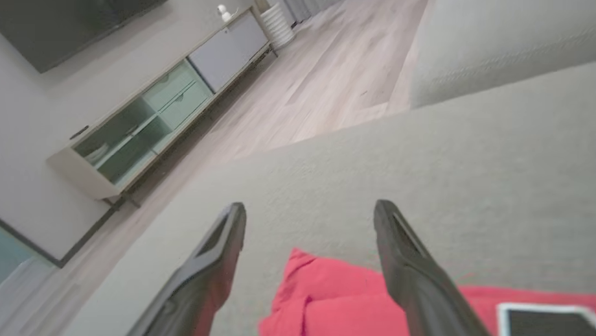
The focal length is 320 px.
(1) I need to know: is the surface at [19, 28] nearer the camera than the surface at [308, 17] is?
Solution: yes
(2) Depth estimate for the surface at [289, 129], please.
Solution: roughly 1.57 m
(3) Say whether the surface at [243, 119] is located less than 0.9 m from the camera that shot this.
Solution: no
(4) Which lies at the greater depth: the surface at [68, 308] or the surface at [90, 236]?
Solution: the surface at [90, 236]
